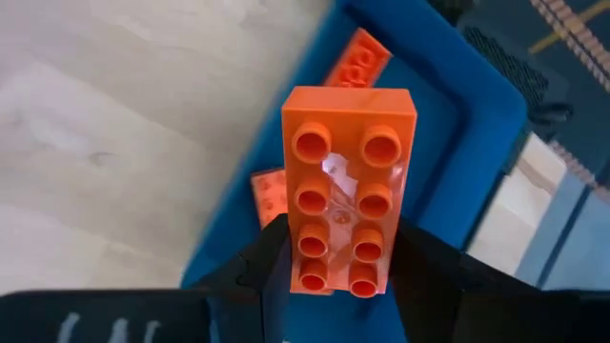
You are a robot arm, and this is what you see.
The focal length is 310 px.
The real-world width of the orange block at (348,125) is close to 30 mm.
